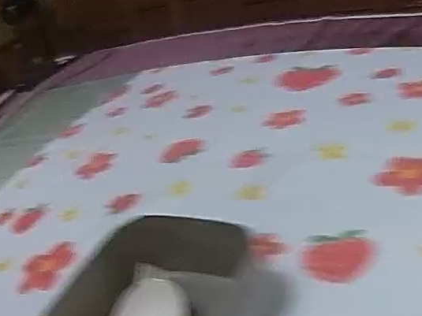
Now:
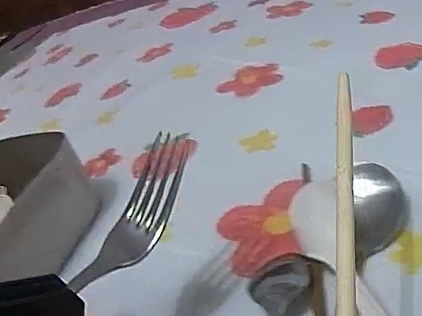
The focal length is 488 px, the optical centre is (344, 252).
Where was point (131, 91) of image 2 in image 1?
[272, 165]
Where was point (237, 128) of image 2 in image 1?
[414, 233]
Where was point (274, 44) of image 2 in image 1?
[421, 133]
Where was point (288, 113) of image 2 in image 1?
out of view
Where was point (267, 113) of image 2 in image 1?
out of view
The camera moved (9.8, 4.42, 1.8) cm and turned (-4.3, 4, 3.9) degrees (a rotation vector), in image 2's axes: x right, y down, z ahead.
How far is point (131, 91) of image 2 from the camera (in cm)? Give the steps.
Same point in image 1: (272, 165)
Lens distortion: too large to triangulate
Depth ≈ 41.8 cm
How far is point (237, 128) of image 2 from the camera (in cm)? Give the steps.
Same point in image 1: (414, 233)
Lens distortion: too large to triangulate
Depth ≈ 32.6 cm
